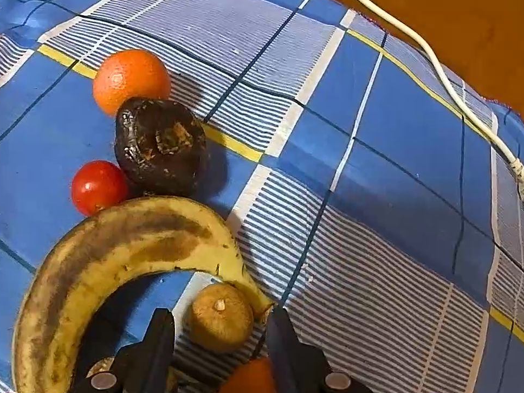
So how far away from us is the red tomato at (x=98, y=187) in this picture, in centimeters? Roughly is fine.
Around 13 cm.
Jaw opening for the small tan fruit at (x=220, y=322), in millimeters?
27 mm, roughly.
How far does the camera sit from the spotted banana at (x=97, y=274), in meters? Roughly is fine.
0.12 m, roughly.
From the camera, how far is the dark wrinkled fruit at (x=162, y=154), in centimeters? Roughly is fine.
Estimated at 14 cm.
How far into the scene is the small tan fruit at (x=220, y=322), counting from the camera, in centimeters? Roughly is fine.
13 cm or so.
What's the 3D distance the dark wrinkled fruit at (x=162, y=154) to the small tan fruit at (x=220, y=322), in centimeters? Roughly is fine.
About 7 cm, straight-line.
